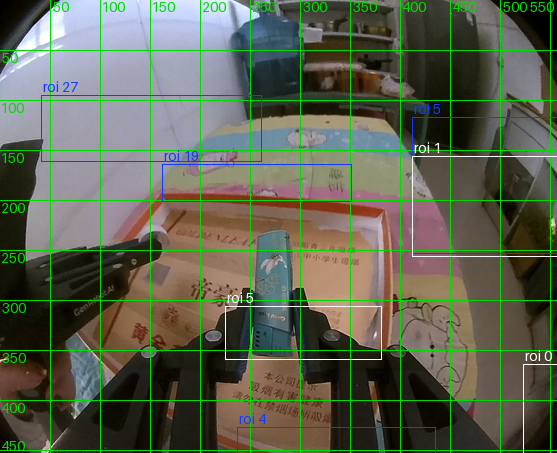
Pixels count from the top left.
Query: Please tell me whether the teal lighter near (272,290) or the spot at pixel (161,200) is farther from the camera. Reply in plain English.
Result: The spot at pixel (161,200) sits farther back.
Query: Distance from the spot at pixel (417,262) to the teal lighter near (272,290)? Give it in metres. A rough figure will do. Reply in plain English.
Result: ~0.16 m
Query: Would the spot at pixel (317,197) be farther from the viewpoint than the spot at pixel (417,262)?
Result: Yes
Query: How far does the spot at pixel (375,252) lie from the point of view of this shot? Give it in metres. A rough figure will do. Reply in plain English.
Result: That's 0.20 m.
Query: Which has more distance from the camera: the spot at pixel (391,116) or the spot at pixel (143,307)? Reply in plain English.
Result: Farther: the spot at pixel (391,116)
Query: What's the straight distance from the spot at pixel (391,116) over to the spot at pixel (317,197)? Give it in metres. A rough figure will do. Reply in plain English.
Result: approx 1.89 m
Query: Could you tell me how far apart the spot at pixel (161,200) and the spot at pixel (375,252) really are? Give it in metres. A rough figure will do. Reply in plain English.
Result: That's roughly 0.29 m.
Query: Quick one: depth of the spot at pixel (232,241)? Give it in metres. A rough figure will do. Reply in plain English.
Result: 0.24 m from the camera.
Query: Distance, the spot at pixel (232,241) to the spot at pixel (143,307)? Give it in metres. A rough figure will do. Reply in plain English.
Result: My estimate is 0.13 m.
